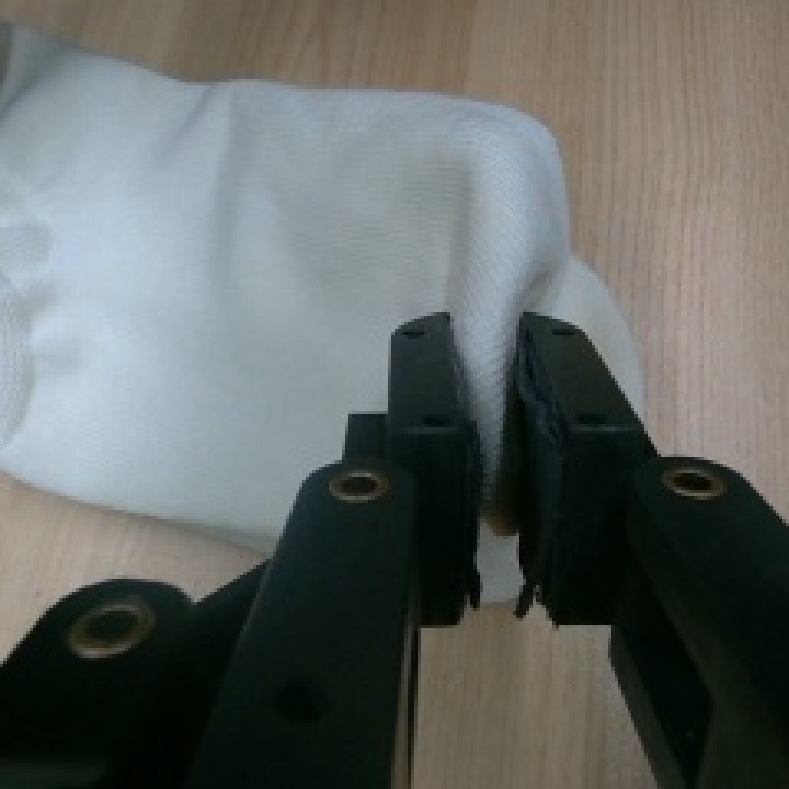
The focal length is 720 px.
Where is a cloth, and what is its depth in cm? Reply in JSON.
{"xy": [159, 244], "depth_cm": 13.4}
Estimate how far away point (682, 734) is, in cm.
6.9
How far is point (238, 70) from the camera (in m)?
0.174
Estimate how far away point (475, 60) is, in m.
0.169
